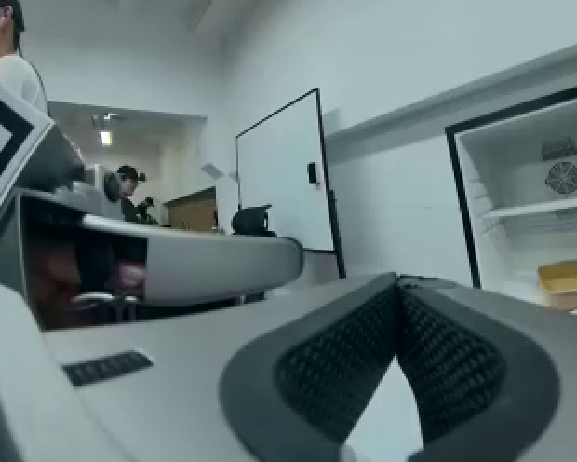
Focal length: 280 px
Need the farther of the spot at (291, 135) and the container at (566, 282) from the camera. Tell me briefly. The spot at (291, 135), I'd say.
Tell me how far into the scene the spot at (494, 222) sits, measured from the camera. Answer in a sentence. Its depth is about 57.2 cm.
How do the spot at (529, 284) and the spot at (347, 142) compare, which is closer to the camera? Answer in a sentence. The spot at (529, 284) is in front.
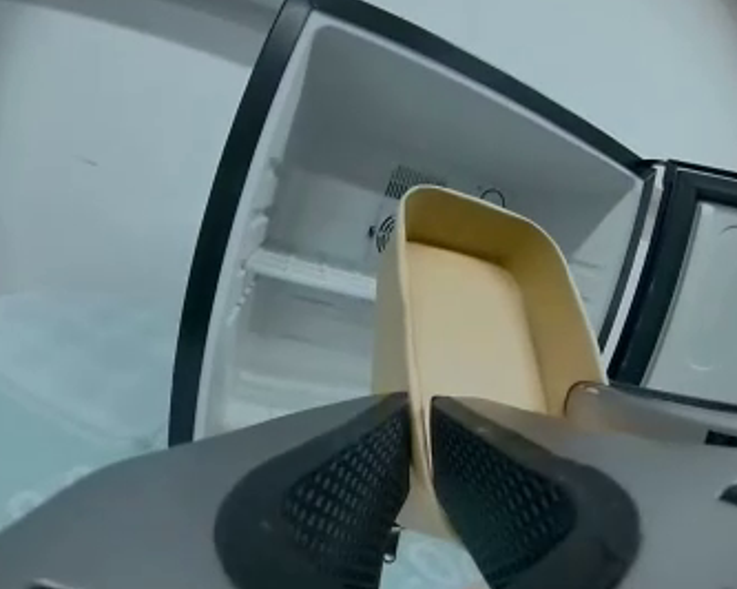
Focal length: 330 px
Need the farther of the spot at (364, 158) and the container at (472, 311) from the camera. Tell me briefly. The spot at (364, 158), I'd say.
Tell me how far into the scene the spot at (538, 14) sits, measured from the camera. Answer in a sentence. Its depth is about 63.3 cm.
How do the spot at (209, 60) and the spot at (299, 366) compare, which is closer to the camera? Answer in a sentence. The spot at (299, 366) is in front.
